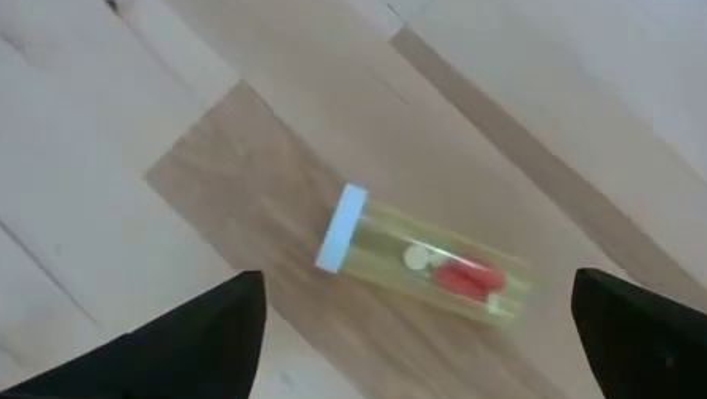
**Question:** Depth to point (612, 265), please.
A: 88 millimetres B: 46 millimetres C: 168 millimetres
**Answer:** C

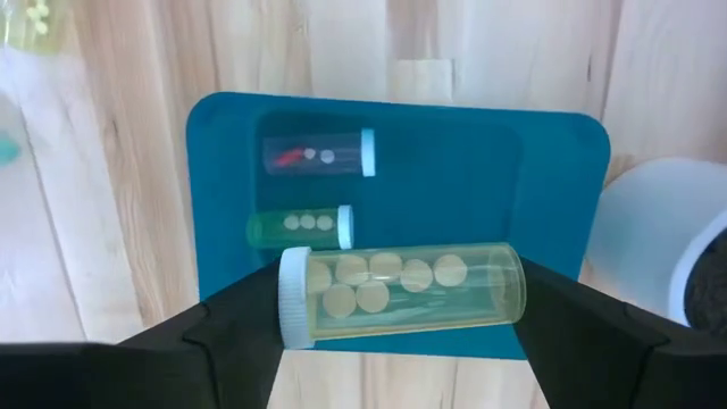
**Question:** Depth to point (306, 17), please.
A: 351 millimetres B: 205 millimetres
**Answer:** B

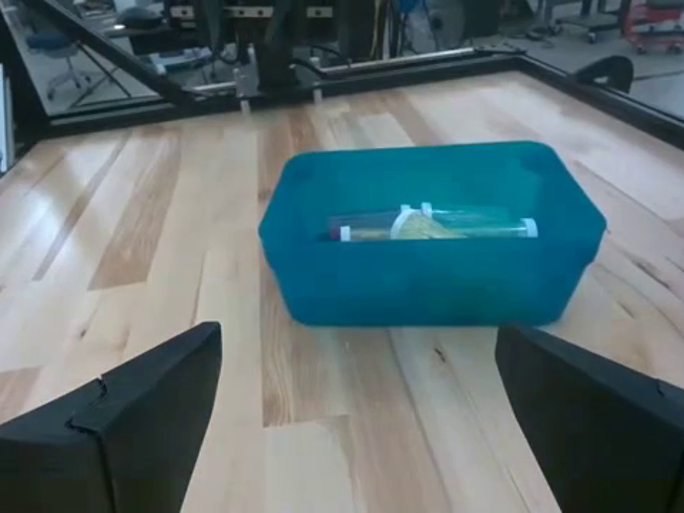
**Question:** Depth to point (423, 415), please.
A: 236 millimetres B: 837 millimetres C: 1577 millimetres D: 444 millimetres
**Answer:** A

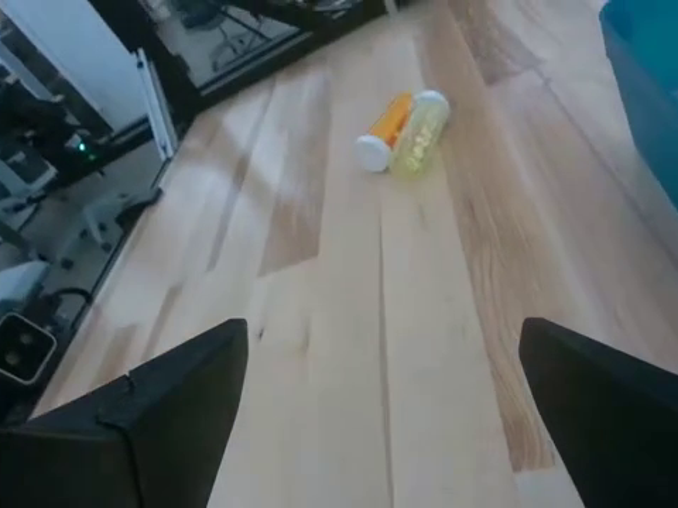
**Question:** Depth to point (514, 282), please.
A: 311 millimetres B: 204 millimetres C: 474 millimetres
**Answer:** B

